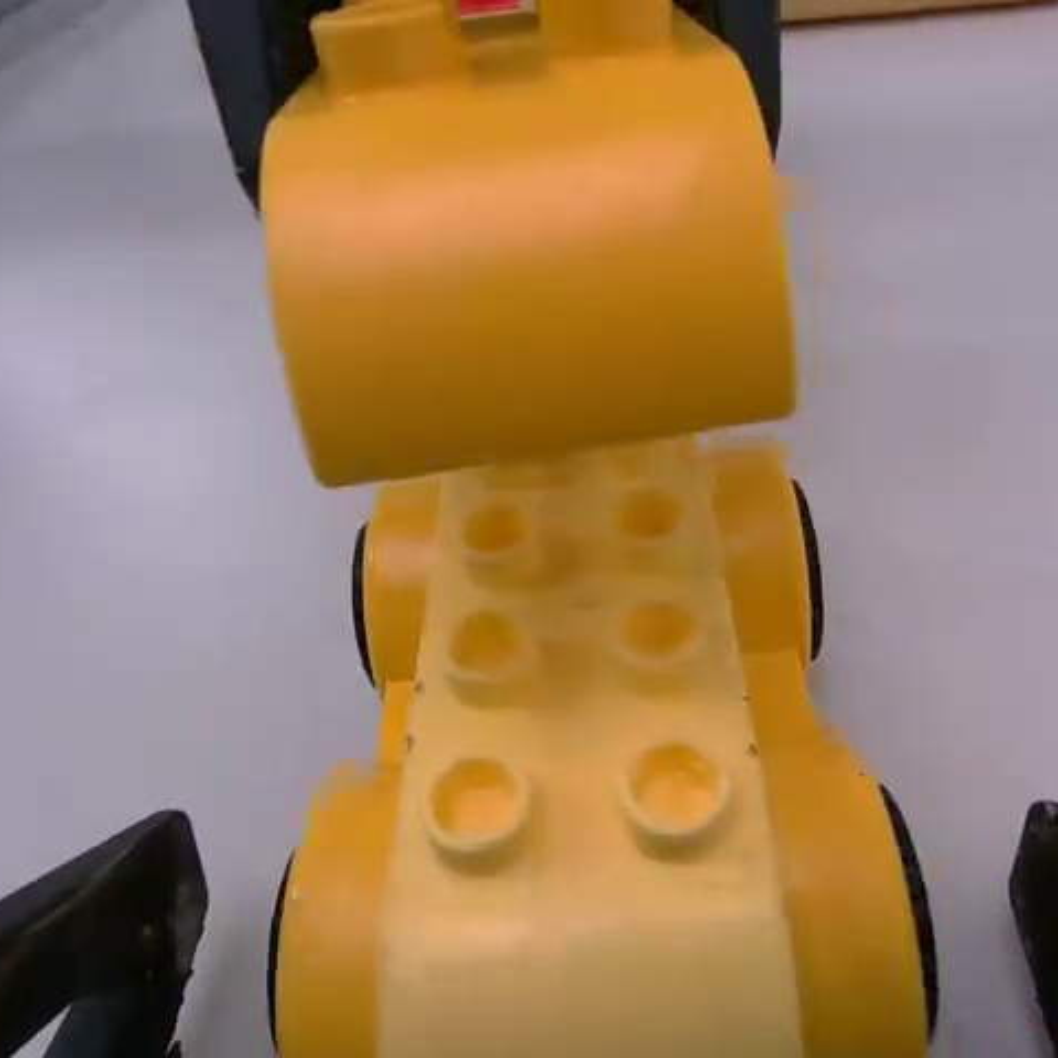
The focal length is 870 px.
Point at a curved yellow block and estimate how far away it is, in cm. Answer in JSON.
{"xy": [525, 265], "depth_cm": 5.4}
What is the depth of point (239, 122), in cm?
6.6
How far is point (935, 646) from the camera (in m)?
0.130
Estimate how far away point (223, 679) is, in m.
0.137
